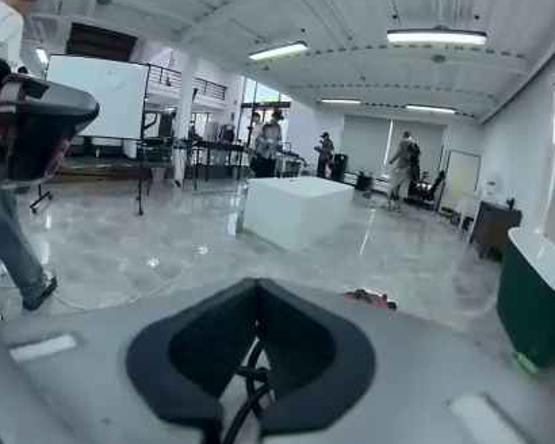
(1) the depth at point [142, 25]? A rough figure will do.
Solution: roughly 186 centimetres
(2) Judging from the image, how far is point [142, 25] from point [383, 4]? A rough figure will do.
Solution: roughly 353 centimetres
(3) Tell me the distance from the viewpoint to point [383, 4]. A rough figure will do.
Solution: roughly 131 centimetres
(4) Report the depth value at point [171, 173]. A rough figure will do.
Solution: roughly 357 centimetres
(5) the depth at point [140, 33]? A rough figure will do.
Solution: roughly 192 centimetres
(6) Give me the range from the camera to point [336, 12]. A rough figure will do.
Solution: roughly 164 centimetres
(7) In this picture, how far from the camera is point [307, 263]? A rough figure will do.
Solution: roughly 174 centimetres
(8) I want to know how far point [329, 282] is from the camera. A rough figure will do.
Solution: roughly 154 centimetres
